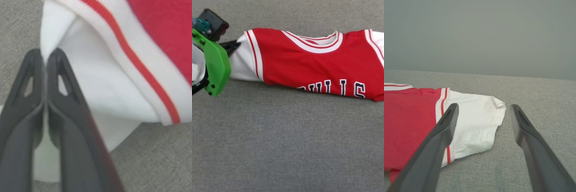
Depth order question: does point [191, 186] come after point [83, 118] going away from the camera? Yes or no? yes
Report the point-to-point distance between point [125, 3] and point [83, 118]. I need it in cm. 6.5 cm
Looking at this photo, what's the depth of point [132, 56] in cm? 13.3 cm
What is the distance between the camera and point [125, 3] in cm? 12.4 cm
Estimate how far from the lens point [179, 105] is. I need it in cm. 14.9 cm
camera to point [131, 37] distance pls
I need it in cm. 13.1 cm
